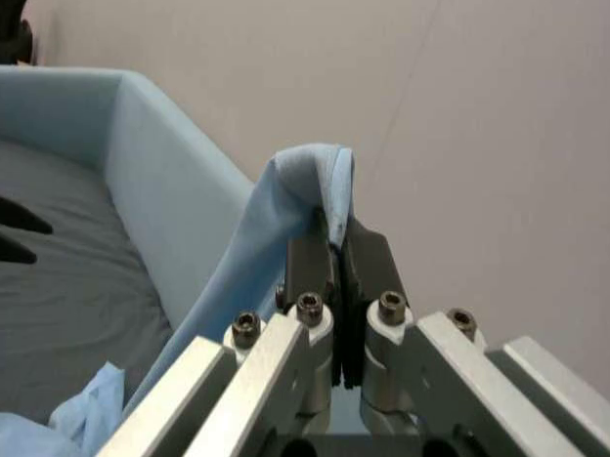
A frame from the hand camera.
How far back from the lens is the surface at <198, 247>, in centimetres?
91.2 centimetres.

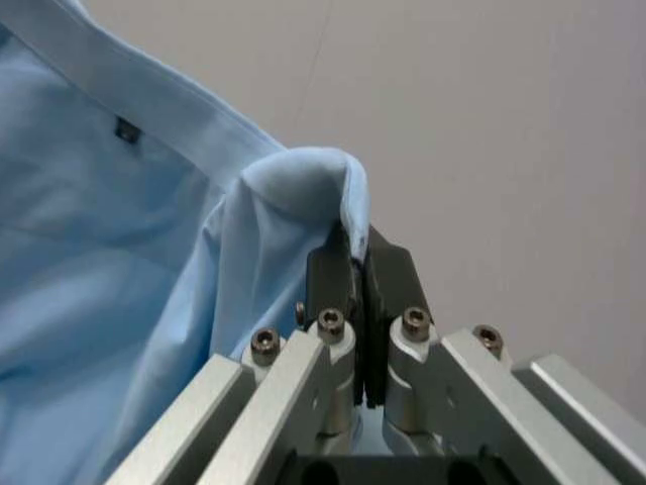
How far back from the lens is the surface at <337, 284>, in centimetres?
10.1 centimetres.

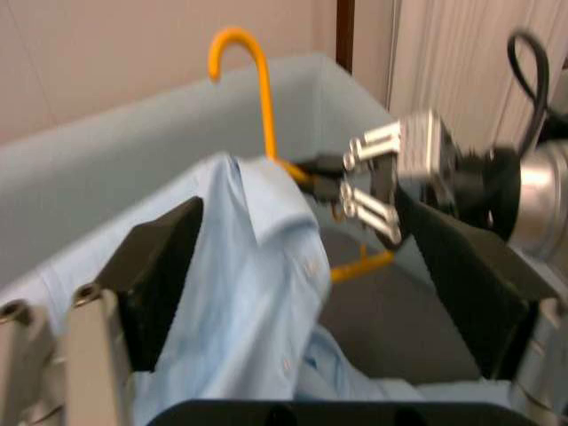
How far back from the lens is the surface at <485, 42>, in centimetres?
84.9 centimetres.

